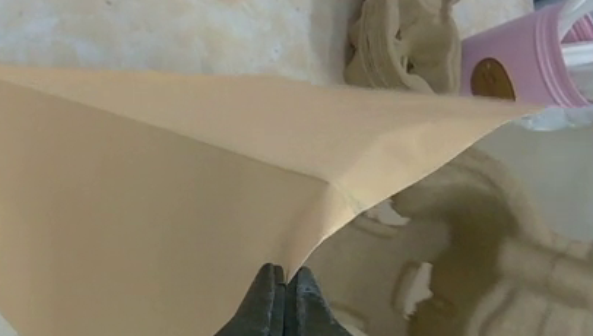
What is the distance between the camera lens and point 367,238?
217 millimetres

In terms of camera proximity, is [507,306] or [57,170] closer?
[507,306]

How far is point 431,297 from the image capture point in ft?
0.676

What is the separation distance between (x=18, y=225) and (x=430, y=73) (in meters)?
0.430

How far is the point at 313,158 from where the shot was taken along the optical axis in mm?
148

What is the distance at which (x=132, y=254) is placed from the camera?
0.632ft

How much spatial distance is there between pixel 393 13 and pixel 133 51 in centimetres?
22.9

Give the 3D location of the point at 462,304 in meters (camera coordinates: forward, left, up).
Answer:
(0.192, -0.051, -0.042)

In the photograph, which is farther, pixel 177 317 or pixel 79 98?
pixel 79 98

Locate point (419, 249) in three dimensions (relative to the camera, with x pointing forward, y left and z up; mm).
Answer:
(212, -41, -27)

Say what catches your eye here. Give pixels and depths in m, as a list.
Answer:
- brown paper bag (140,193): 0.188 m
- pink cup (519,56): 0.587 m

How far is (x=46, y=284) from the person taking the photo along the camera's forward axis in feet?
0.806

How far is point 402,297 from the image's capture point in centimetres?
21.3

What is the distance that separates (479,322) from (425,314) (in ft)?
0.075

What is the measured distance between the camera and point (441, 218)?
206 mm

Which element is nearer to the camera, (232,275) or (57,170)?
(232,275)

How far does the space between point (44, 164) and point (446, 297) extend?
0.501ft

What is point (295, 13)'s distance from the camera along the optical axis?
56.6cm
